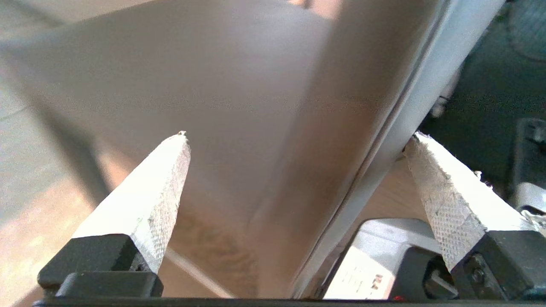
(1) What's the distance from my viewpoint to pixel 64,233, in m?
Solution: about 0.723 m
(2) I'd like the distance from the camera to pixel 505,50. I need it in m.
Solution: about 0.712 m
(3) What's the z-distance of pixel 6,218 from the camera, in m?
Solution: about 0.741 m
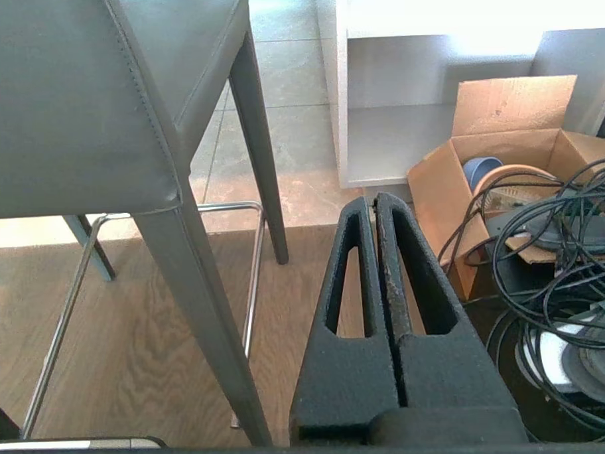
(4) What's the distance from my viewpoint to the open cardboard box at 501,149, in m?
Solution: about 0.887 m
(5) I'd like the distance from the camera to pixel 296,214. I need it in m.
Solution: about 1.072 m
(6) What's the z-distance of pixel 303,282 from the camera, in m?
Solution: about 0.916 m
